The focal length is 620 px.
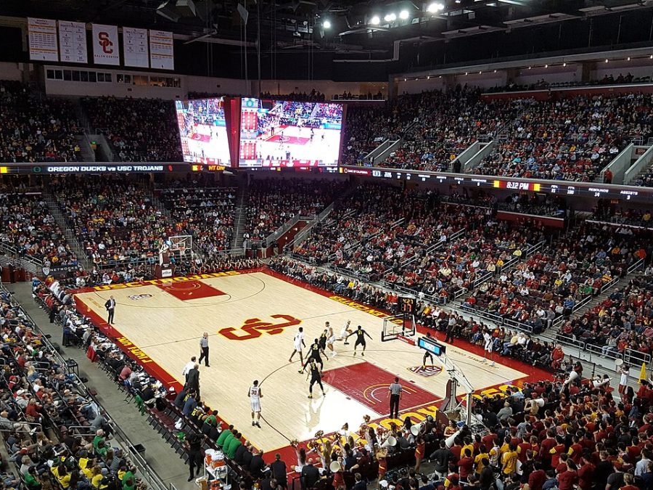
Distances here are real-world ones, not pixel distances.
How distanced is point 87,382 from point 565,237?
2182 cm

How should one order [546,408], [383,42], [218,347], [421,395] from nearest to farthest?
[546,408]
[421,395]
[218,347]
[383,42]

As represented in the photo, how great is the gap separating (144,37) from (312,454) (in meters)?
26.1

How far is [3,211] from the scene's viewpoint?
3569 cm

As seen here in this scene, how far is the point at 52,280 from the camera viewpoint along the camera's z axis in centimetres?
2925

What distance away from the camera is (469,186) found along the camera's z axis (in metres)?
36.2

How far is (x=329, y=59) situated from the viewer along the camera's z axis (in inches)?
1896

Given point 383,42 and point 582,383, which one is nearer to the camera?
point 582,383

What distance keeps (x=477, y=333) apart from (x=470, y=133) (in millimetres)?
17322

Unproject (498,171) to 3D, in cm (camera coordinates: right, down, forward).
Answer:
(895, -382, 3213)

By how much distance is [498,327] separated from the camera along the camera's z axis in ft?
78.5

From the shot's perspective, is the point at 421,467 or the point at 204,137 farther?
the point at 204,137

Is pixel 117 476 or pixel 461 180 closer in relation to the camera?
pixel 117 476

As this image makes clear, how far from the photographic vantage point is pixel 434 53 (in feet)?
142

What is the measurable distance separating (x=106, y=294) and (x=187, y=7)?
47.3 feet

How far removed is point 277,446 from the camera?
1570 cm

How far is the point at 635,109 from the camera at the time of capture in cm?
3044

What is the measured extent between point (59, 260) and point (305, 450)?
2353cm

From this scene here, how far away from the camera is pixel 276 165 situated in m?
32.9

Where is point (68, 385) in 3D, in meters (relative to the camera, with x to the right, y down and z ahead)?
(-7.04, 3.84, 16.80)

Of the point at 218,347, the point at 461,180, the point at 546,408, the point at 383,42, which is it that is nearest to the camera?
the point at 546,408

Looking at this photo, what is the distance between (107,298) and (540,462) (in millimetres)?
22810

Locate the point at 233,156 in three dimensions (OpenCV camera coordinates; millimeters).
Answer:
(-4693, -4487, 31203)
